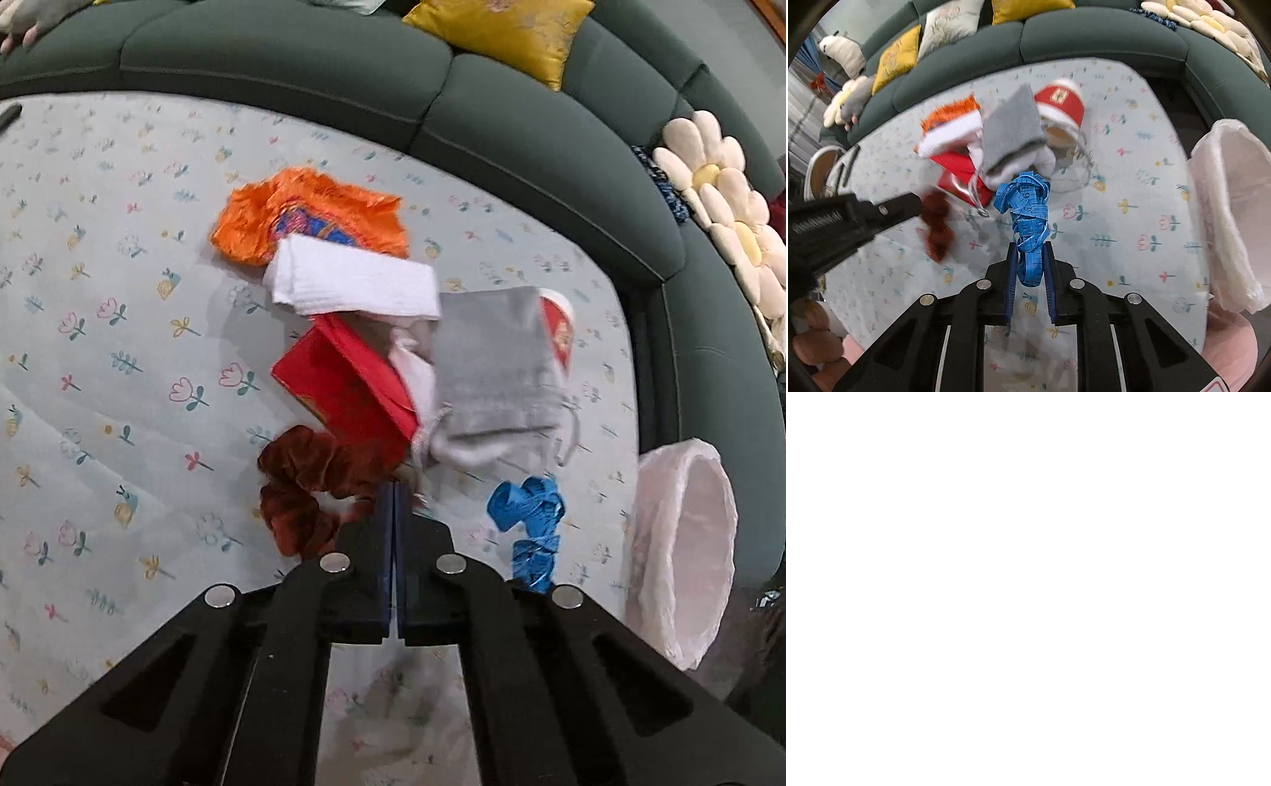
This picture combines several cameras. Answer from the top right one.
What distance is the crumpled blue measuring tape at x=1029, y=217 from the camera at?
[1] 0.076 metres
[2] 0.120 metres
2
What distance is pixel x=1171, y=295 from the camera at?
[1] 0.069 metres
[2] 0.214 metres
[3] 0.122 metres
3
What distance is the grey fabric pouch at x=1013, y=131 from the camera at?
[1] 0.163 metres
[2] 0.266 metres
1
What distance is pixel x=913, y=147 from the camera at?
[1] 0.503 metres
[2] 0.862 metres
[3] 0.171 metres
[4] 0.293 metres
4
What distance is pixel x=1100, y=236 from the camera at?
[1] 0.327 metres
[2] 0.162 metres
2
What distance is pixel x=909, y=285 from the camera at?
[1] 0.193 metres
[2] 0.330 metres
1
